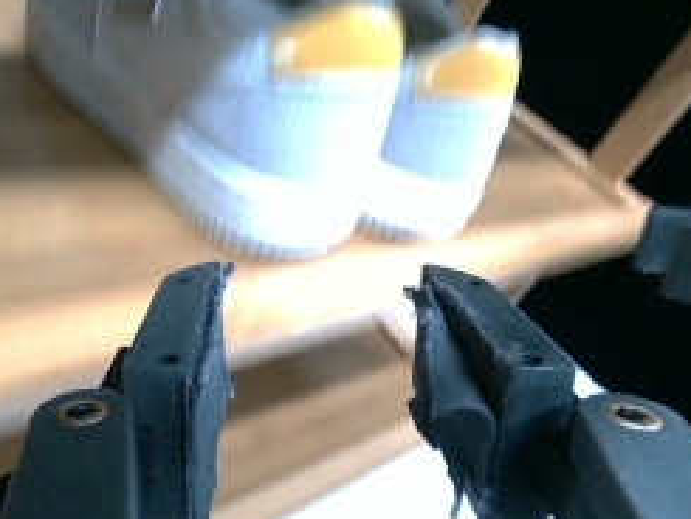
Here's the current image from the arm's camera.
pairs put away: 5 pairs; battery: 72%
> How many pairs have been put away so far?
5 pairs
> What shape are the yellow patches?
They are roughly rectangular with rounded, curved top edges.
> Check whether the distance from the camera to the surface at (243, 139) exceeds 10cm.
Yes.
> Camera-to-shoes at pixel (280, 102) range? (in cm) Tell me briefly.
16.4cm or so.
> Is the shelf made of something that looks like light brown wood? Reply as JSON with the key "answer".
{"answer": "yes"}
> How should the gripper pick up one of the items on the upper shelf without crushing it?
Pinch the heel edge gently.
